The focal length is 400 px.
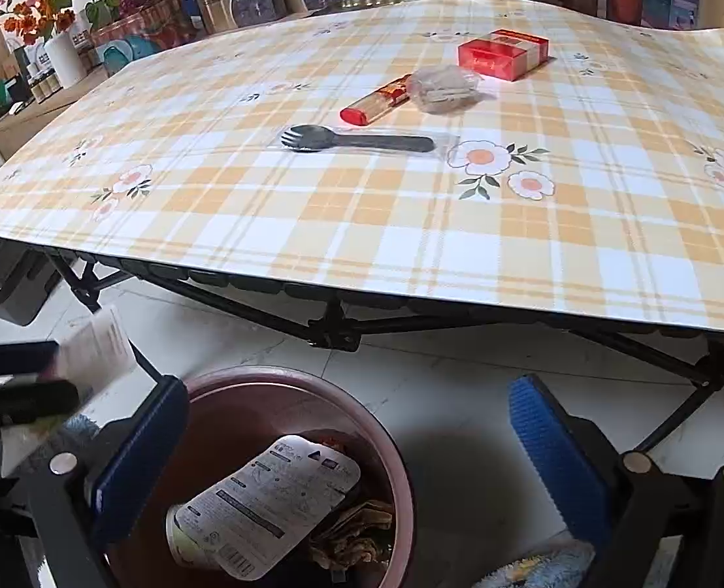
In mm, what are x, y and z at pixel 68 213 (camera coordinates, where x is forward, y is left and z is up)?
(272, 250, 64)

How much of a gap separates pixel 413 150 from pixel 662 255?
16.0 cm

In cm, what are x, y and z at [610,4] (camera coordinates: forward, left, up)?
(44.9, -43.0, 48.0)

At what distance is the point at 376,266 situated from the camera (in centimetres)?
18.3

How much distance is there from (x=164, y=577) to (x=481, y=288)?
0.359 meters

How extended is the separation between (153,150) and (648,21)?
0.807 meters

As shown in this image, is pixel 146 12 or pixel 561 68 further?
pixel 146 12

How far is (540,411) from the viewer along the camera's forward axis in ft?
0.311

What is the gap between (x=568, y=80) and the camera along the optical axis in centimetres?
29.1

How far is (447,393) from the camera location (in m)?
0.659

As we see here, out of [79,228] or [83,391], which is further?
[79,228]

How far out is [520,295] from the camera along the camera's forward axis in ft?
0.524

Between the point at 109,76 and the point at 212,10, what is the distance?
1.045ft

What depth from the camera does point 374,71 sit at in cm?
34.1

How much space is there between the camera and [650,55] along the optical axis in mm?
337

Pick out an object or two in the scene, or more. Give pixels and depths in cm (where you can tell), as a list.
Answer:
- black spork (357,140): 25.5 cm
- red box (504,52): 28.6 cm
- red tube (376,104): 27.5 cm
- crumpled clear wrapper (441,87)
- checked table (547,242): 17.6 cm
- white printed packet (259,509): 31.6 cm

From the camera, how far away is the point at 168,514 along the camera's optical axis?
12.42 inches

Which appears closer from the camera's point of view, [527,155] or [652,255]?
[652,255]
